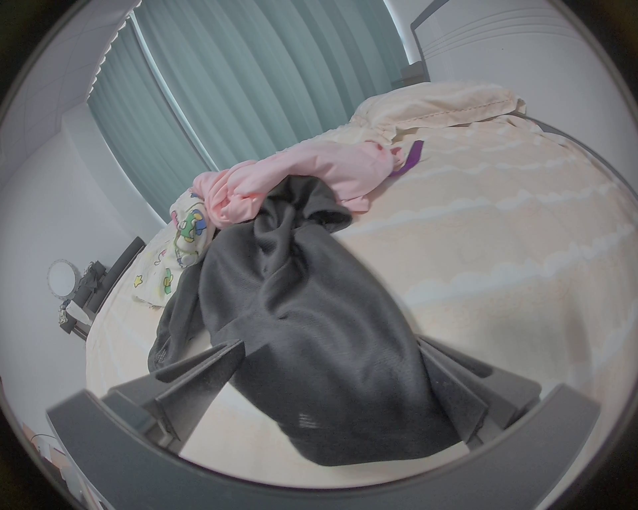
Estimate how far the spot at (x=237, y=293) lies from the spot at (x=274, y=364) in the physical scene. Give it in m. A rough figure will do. 0.07 meters.
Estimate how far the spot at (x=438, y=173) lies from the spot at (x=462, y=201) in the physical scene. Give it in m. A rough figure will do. 0.07 meters.
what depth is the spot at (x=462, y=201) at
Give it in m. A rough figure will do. 0.13 meters.
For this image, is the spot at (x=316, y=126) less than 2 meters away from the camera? Yes.
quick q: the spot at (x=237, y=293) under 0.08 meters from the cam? No.
